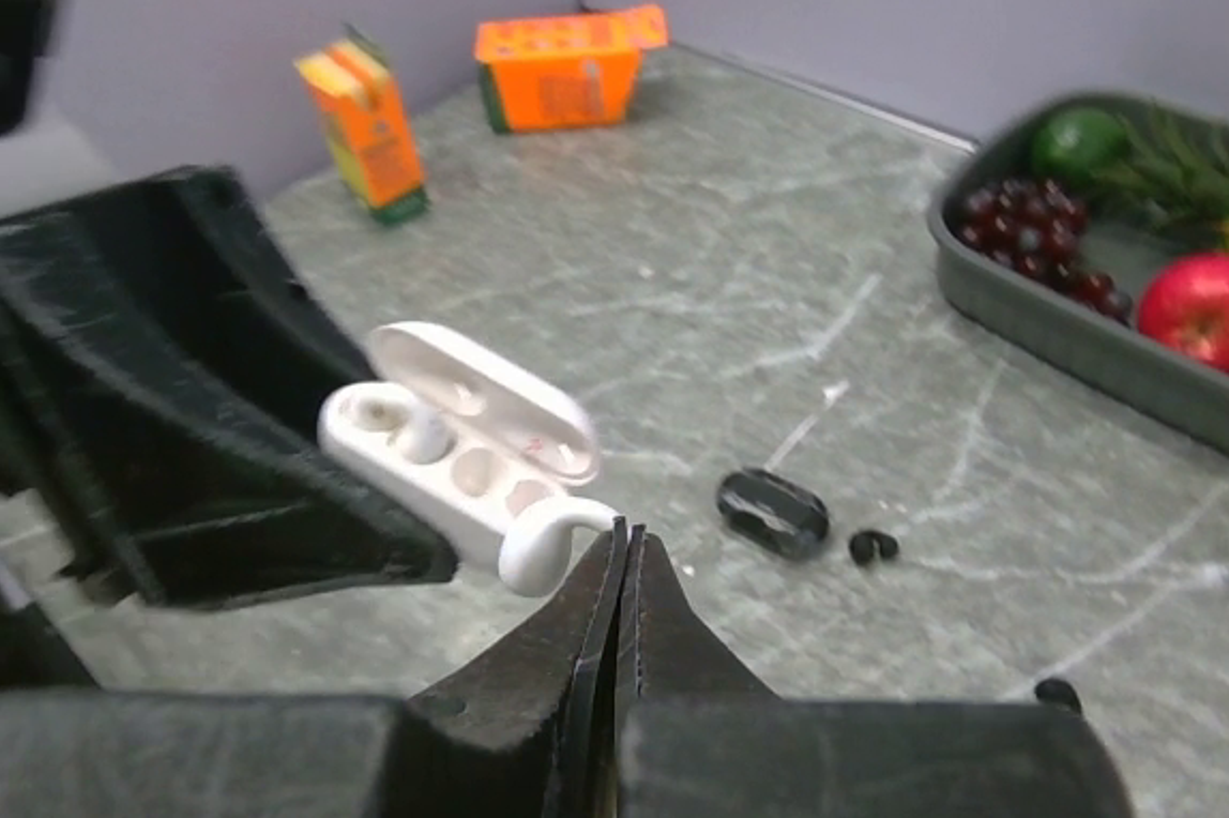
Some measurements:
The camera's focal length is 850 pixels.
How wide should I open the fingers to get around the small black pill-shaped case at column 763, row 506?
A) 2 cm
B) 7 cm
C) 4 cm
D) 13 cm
C)
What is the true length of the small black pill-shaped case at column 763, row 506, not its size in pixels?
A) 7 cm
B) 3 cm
A)
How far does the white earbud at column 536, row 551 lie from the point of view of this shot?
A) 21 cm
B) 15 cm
B)
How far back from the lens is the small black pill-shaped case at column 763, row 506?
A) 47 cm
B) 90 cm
A)
